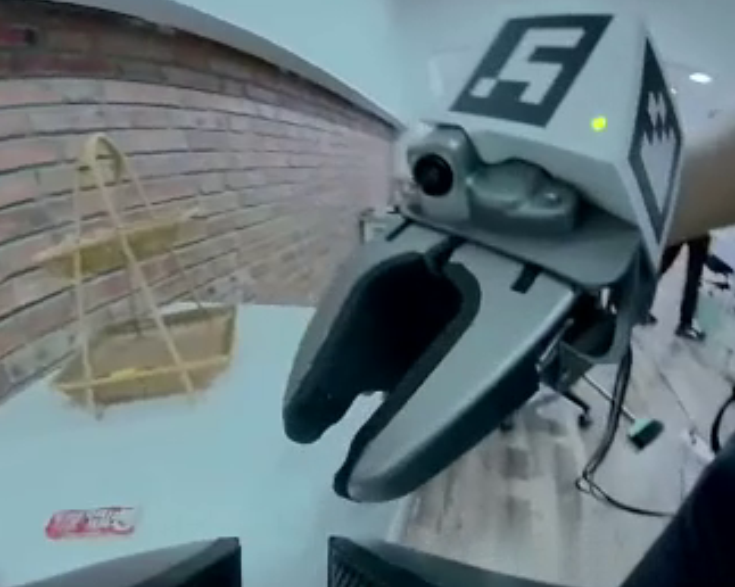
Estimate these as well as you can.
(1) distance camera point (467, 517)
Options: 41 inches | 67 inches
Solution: 41 inches
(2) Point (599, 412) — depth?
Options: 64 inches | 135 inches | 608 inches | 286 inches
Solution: 64 inches
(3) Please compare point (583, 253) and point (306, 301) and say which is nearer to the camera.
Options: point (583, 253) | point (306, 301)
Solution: point (583, 253)
